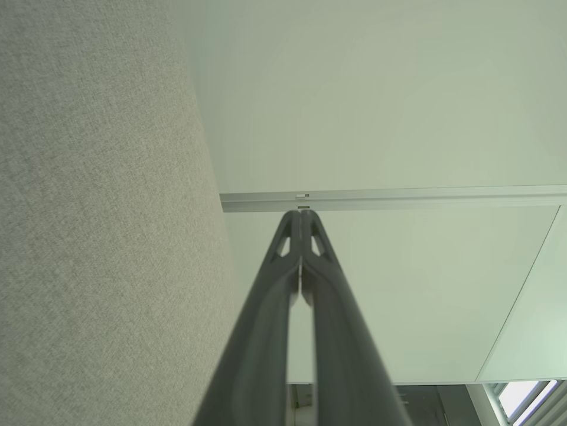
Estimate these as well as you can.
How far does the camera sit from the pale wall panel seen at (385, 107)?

About 0.648 m from the camera.

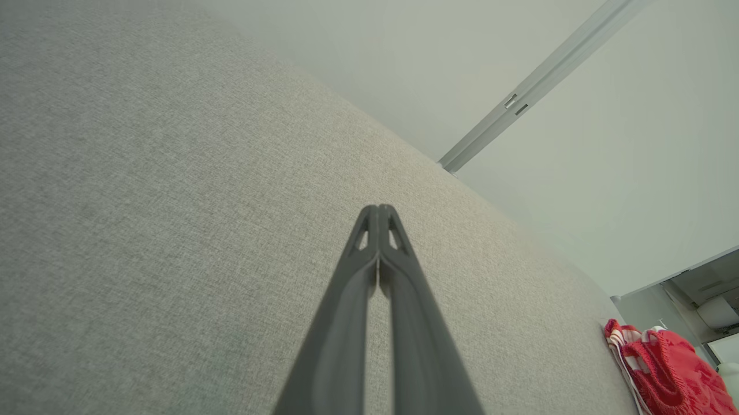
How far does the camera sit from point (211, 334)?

About 0.149 m from the camera.

